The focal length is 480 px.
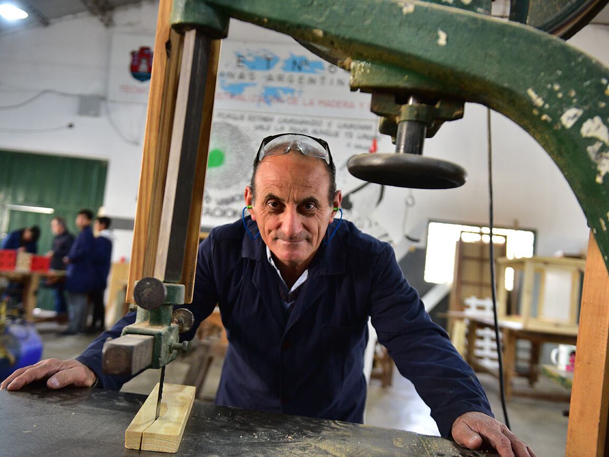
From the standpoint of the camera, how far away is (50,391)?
3.33 feet

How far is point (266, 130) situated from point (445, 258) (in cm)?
281

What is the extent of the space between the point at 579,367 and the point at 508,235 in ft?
18.4

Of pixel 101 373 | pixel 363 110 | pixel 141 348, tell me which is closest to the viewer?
pixel 141 348

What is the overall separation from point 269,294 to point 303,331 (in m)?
0.15

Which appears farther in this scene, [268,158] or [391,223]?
[391,223]

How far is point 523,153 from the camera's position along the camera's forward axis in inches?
245

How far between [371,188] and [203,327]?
2513mm

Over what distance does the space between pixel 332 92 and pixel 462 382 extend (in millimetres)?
5219

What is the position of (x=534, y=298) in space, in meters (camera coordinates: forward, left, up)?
(6.09, -2.90, -0.88)

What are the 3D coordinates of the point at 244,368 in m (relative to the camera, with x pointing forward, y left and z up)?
(1.49, 0.19, -0.44)

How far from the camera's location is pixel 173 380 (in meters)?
3.98

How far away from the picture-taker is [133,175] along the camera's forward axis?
634 centimetres

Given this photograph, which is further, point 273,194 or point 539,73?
point 273,194

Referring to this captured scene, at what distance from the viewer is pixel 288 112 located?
5.92 metres

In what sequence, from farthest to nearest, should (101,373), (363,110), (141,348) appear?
(363,110), (101,373), (141,348)

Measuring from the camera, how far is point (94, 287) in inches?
215

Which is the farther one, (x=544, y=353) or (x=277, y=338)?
(x=544, y=353)

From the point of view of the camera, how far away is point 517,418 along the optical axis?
3.80m

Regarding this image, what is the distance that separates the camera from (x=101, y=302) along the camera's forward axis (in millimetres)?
5926

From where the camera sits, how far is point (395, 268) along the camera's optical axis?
144 cm

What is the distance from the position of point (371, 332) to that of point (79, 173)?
16.6 feet

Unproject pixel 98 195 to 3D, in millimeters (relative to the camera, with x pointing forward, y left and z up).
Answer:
(7122, 3112, 494)
